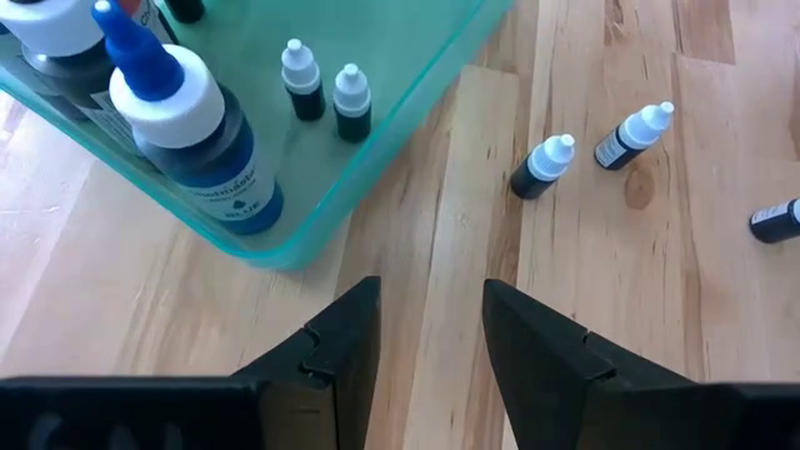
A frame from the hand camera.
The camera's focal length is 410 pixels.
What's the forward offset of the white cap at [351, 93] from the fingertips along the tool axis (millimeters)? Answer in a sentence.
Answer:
Measured along the approach axis, the fingertips are short of the white cap at [351, 93] by 106 millimeters.
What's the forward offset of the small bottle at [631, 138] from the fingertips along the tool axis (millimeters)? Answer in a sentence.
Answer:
Measured along the approach axis, the fingertips are short of the small bottle at [631, 138] by 111 millimeters.
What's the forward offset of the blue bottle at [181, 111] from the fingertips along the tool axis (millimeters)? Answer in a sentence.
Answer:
Measured along the approach axis, the fingertips are short of the blue bottle at [181, 111] by 24 millimeters.
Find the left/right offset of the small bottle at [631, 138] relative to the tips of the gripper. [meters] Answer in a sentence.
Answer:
The horizontal offset in the image from the tool tip to the small bottle at [631, 138] is 0.106 meters right.
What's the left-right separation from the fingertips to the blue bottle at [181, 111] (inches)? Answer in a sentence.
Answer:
The horizontal offset in the image from the tool tip to the blue bottle at [181, 111] is 2.9 inches left.
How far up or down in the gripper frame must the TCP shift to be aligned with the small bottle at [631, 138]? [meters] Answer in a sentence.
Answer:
The up/down offset of the small bottle at [631, 138] from the tool axis, in the tool frame, is 0.029 meters up.
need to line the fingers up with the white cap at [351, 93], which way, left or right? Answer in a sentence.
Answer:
In this image, the white cap at [351, 93] sits on the gripper's left.
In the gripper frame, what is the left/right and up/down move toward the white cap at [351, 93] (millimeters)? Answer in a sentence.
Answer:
The in-plane displacement from the gripper axis to the white cap at [351, 93] amounts to 35 millimeters left and 50 millimeters up.
